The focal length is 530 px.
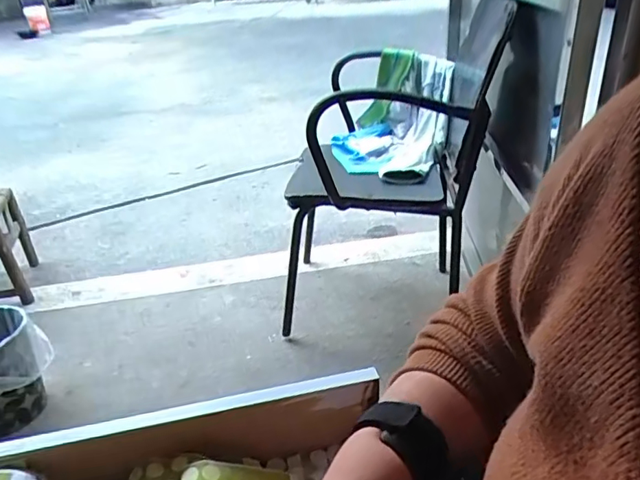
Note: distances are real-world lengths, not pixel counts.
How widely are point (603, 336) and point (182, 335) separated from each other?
1.412 meters

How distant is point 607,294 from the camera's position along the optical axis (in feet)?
0.725

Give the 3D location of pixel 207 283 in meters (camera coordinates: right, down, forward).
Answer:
(-0.376, 0.146, 1.766)

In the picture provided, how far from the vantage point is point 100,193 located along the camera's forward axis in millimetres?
2387

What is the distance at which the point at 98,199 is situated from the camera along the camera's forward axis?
2346mm

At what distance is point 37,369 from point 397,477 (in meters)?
1.191

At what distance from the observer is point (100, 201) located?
2344 millimetres

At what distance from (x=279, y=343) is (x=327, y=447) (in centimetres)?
99.9

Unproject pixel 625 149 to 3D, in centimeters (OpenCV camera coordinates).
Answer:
(13.4, -4.0, 23.2)

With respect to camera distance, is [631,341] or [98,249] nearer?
[631,341]

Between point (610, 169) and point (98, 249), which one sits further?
point (98, 249)

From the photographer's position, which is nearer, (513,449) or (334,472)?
(513,449)

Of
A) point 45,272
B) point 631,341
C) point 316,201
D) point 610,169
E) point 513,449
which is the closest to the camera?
point 631,341

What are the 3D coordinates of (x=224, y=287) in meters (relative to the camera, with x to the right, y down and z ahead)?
(-0.312, 0.157, 1.731)

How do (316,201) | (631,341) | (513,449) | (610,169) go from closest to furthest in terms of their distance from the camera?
(631,341)
(610,169)
(513,449)
(316,201)

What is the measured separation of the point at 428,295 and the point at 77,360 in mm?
1018

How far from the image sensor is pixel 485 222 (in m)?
1.665

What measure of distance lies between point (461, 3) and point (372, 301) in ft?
3.323

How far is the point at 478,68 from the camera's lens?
119.2cm

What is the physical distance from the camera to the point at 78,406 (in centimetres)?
132.0

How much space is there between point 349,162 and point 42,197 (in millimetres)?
1523

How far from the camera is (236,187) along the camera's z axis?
2.414 metres

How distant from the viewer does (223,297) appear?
5.476 ft
